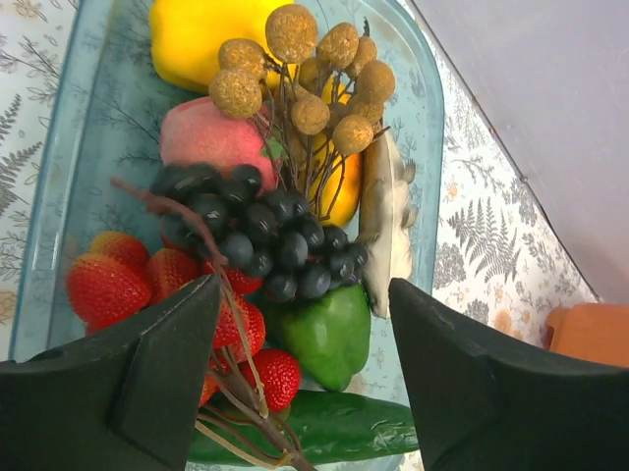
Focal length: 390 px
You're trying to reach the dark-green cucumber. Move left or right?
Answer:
right
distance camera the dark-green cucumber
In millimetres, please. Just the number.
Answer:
250
